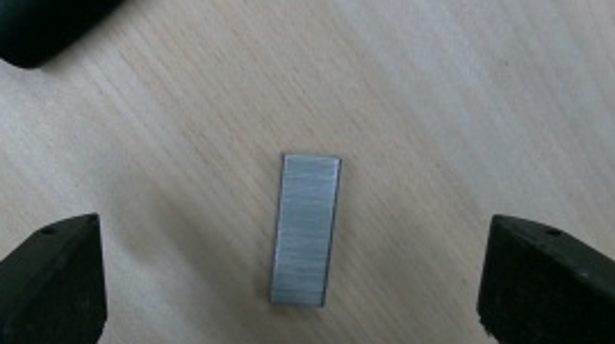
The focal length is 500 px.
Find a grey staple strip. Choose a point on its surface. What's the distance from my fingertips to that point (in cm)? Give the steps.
Where the fingertips would meet: pixel (289, 240), depth ≈ 11.2 cm
Grey staple strip: pixel (313, 172), depth ≈ 11.3 cm
Forward = object depth − fingertip depth = 11.3 − 11.2 = 0.1 cm
Right of the fingertips ≈ 0.6 cm
Down from the fingertips ≈ -1.5 cm
Total distance = √(forward² + right² + down²) = √(0.1² + 0.6² + (-1.5)²) = 1.6 cm
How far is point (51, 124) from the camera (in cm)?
11.6
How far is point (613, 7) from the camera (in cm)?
10.9
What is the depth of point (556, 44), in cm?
11.1
